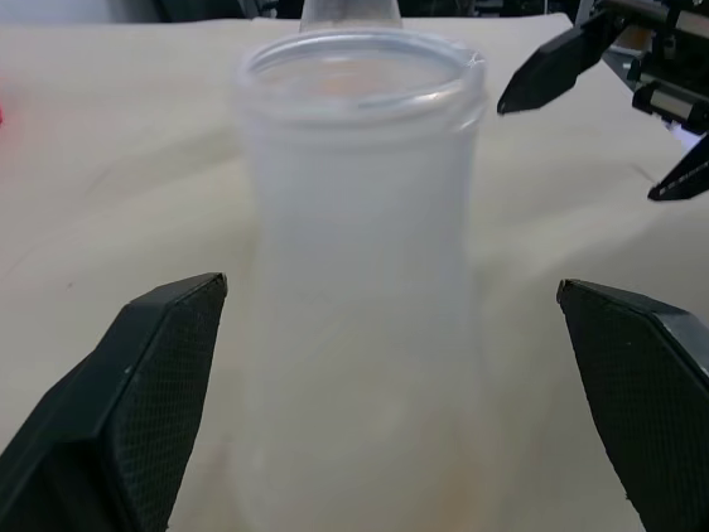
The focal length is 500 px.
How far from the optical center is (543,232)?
251mm

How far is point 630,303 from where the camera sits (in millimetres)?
79

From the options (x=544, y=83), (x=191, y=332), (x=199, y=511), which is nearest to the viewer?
(x=191, y=332)

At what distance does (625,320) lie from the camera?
0.077m

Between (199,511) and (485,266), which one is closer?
(199,511)

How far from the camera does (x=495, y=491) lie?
0.147 meters

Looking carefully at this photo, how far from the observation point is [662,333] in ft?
0.226

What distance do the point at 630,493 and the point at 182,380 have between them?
7.1 cm

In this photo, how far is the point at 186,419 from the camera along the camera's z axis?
7.7 centimetres

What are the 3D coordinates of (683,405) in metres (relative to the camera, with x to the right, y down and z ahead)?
(0.043, 0.018, 0.064)

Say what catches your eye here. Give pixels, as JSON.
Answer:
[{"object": "bottle", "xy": [358, 436]}, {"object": "funnel", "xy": [358, 67]}]

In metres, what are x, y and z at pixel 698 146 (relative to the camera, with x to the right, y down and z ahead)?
(0.123, -0.043, 0.174)

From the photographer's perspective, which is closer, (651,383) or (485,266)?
(651,383)

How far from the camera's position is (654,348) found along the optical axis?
0.070 m

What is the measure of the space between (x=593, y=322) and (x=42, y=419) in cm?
8.6

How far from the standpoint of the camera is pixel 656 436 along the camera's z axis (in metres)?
0.068

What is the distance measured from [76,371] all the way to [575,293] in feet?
0.285

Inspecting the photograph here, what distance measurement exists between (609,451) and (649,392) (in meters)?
0.016
